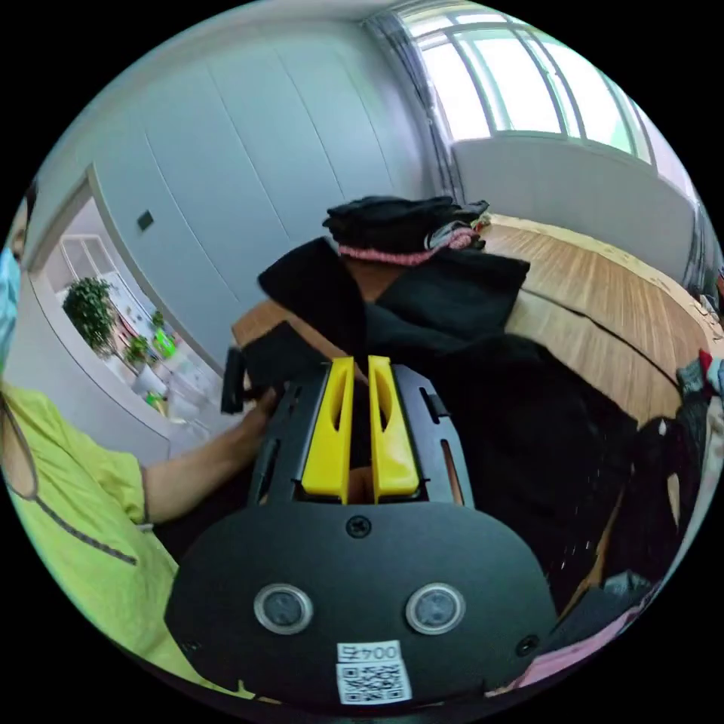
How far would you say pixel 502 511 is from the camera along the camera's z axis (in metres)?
0.18

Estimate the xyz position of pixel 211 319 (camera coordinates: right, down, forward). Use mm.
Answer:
(-1087, -357, 1250)

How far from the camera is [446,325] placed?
1.171ft

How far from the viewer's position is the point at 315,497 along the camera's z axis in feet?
0.20

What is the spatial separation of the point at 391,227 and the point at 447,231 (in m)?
0.19

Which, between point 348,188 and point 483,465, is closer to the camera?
point 483,465

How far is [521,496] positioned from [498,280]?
0.40m

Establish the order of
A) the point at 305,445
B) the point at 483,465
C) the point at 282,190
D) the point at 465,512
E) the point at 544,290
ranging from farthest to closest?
the point at 282,190 → the point at 544,290 → the point at 483,465 → the point at 305,445 → the point at 465,512

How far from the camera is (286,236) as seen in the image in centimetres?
124.6

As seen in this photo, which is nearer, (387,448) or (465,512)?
(465,512)

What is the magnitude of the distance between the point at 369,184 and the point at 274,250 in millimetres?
918

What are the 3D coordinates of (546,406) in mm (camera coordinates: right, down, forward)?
(273, 56, 240)

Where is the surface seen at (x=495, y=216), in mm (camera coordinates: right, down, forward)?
(747, -866, 870)

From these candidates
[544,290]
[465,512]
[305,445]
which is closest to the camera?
[465,512]

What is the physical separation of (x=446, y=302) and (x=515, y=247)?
55.7cm

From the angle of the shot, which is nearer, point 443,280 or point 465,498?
point 465,498

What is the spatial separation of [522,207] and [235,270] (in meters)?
2.17

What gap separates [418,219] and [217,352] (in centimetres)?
159.0

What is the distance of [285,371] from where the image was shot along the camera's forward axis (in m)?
0.52

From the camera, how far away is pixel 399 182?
54.52 inches

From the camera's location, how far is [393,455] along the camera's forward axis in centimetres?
6.9

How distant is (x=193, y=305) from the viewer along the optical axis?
3.706ft

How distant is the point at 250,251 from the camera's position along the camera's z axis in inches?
46.14
